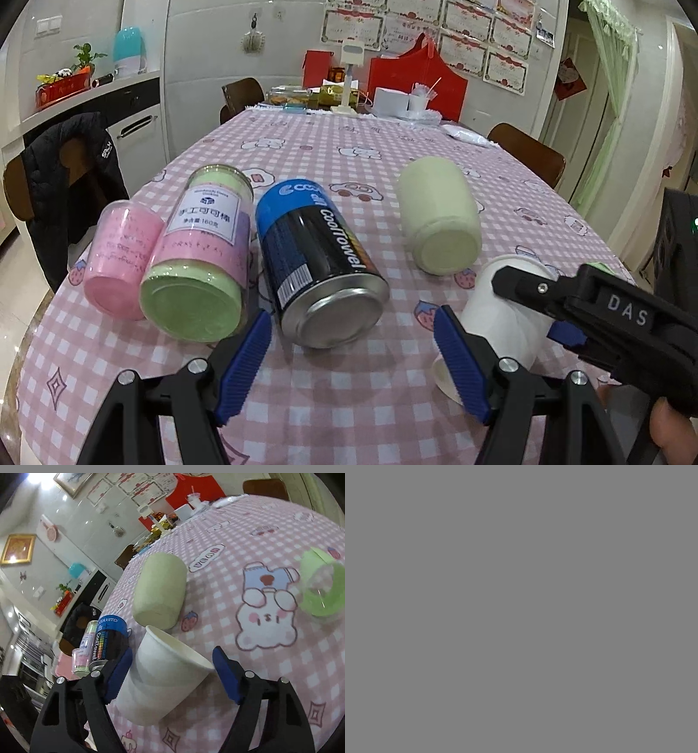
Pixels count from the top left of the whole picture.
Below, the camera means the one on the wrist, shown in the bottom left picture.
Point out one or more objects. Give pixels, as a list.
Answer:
- clear green cup (321, 587)

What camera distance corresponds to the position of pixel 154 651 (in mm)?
95

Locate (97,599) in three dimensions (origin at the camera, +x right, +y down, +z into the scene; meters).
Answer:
(-0.781, -0.154, 1.243)

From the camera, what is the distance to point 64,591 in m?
1.121

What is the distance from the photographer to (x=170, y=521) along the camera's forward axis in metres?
0.711

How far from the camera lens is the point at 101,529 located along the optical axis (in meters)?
1.021

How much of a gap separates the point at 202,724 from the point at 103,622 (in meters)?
0.222

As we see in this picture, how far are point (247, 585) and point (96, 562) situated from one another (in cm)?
163.1

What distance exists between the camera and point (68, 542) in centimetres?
104.4

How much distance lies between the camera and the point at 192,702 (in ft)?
0.372

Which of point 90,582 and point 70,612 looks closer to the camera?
point 70,612

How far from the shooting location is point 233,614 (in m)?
0.145

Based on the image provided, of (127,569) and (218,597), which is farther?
(127,569)

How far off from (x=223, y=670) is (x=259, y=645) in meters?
0.052

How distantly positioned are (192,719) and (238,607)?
13.6cm

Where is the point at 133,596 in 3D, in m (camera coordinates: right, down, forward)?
(-0.112, -0.051, 0.373)

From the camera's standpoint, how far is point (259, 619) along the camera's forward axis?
120 millimetres

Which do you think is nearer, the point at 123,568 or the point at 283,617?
the point at 283,617
